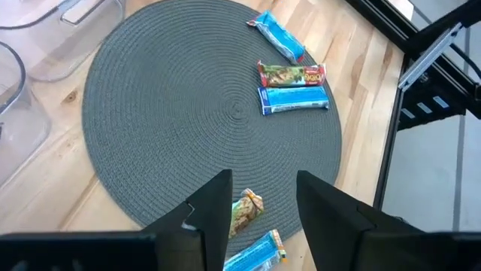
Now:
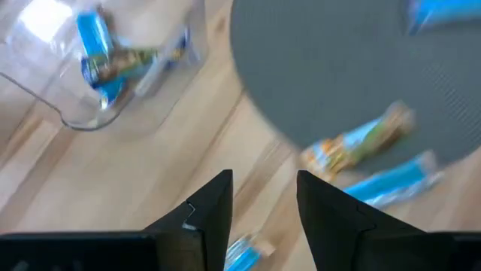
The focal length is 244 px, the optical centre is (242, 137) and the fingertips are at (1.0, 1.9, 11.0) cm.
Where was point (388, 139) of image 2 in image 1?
[242, 222]
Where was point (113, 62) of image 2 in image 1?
out of view
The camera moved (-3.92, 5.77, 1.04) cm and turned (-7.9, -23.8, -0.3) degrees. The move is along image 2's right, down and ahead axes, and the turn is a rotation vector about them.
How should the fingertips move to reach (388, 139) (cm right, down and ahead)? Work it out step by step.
Same point in image 1: (242, 222)
Lens distortion: small
Without the rotation = (242, 222) rotated by (7.9, 23.8, 0.3) degrees = (347, 191)
Disparity in y = 191 - 139 = 52 px
Pixels from centre = 191 - 137 = 54 px
Depth = (focal length * move down - pixels from centre * move ahead) / disparity = (244 * 5.77 - 54 * 1.04) / 52 = (1407.88 - 56.16) / 52 = 1351.72 / 52 = 26.0 cm
Right of the camera = (x - centre x) * depth / focal length = (388 - 242) * 26.0 / 244 = 15.6 cm
Down from the camera = (y - centre y) * depth / focal length = (139 - 137) * 26.0 / 244 = 0.2 cm
From the fingertips = (right, down, depth) - fingertips = (15.6, 0.2, 26.0) - (1.0, 1.9, 11.0) = (14.6, -1.7, 15.0) cm
Would closing now pinch that exact spot? no
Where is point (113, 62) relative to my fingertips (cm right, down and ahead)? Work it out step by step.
Same point in image 1: out of view, so can't triangulate
Depth ≈ 26.5 cm
Right of the camera ≈ -14.2 cm
Down from the camera ≈ -8.3 cm
From the fingertips = (right, down, depth) - fingertips = (-14.2, -8.3, 26.5) - (1.0, 1.9, 11.0) = (-15.2, -10.2, 15.5) cm
Would closing now pinch that exact spot? no
